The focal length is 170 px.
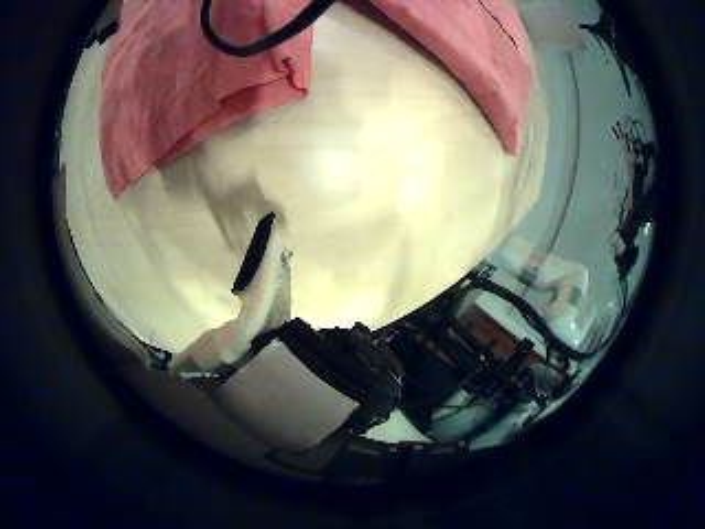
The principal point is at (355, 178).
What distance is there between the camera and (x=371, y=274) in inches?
5.42

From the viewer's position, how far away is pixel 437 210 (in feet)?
0.494

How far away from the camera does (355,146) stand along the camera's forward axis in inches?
4.08

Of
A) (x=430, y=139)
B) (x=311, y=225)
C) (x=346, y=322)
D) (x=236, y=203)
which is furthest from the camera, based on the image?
(x=346, y=322)

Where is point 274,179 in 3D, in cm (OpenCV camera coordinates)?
(-4.6, 0.1, 8.9)

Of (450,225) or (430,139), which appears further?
(450,225)

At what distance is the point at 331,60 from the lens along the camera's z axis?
84mm

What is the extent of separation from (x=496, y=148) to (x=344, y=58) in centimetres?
21.7

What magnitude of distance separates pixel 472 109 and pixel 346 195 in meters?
0.153

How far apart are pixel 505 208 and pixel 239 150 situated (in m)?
0.388

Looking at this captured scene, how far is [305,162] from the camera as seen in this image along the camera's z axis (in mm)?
94

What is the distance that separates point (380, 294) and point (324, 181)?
0.449ft

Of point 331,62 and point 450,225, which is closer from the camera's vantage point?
point 331,62

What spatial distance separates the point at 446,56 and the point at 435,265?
21.6cm

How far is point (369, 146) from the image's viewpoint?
0.107 metres

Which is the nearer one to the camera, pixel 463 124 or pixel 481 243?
pixel 463 124

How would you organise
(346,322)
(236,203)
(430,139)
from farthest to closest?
(346,322) → (430,139) → (236,203)

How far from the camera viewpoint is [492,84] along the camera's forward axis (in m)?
0.103

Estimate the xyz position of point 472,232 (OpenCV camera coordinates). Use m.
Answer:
(0.166, 0.076, 0.198)

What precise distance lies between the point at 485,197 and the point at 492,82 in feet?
0.499

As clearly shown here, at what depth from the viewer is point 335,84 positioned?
0.293 feet

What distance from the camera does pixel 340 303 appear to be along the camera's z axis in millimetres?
134

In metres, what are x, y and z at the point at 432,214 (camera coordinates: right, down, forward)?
(0.075, 0.035, 0.149)
